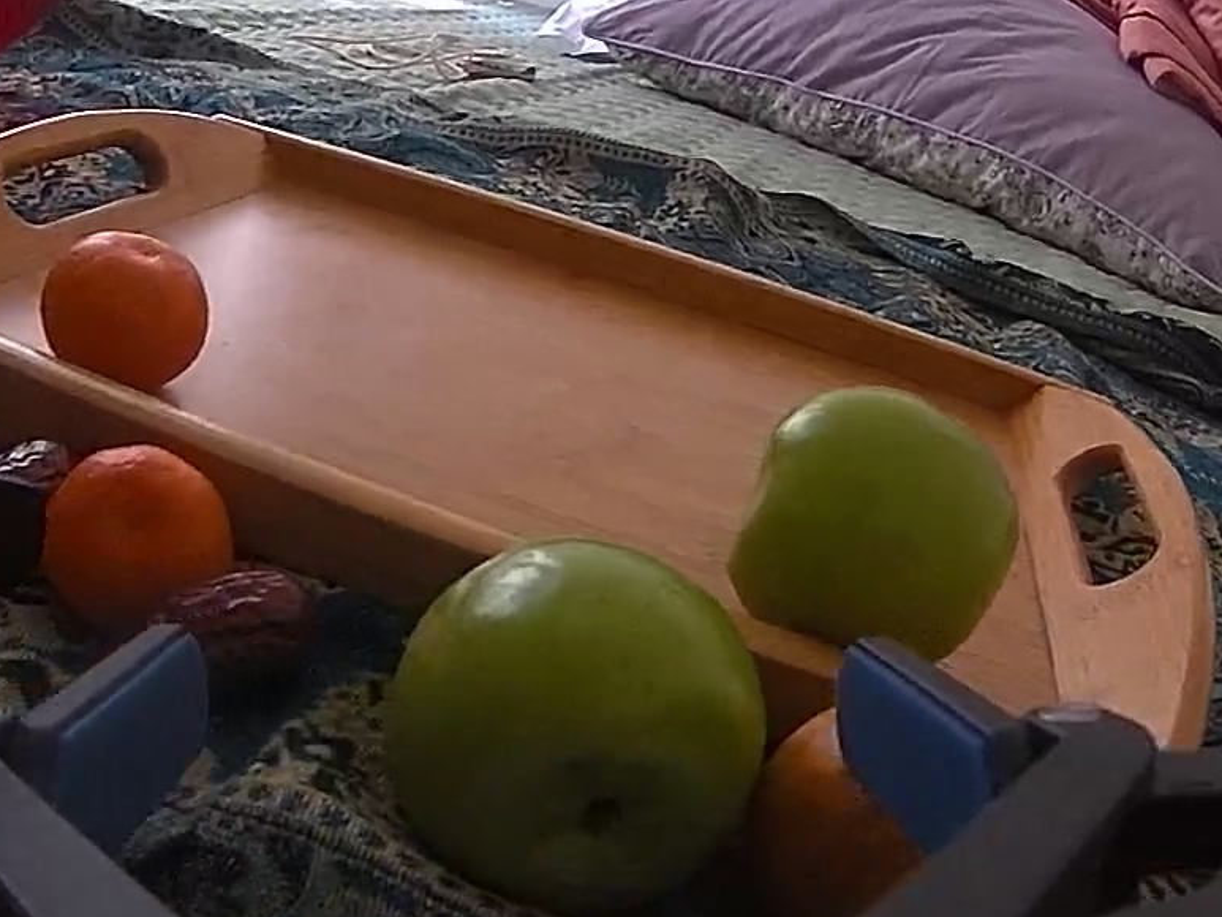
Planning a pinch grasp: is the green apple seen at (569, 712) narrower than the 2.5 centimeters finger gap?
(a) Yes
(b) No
b
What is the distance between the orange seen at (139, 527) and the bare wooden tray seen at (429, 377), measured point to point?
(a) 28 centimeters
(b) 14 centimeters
b
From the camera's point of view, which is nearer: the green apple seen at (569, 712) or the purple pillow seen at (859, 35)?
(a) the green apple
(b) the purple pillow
a
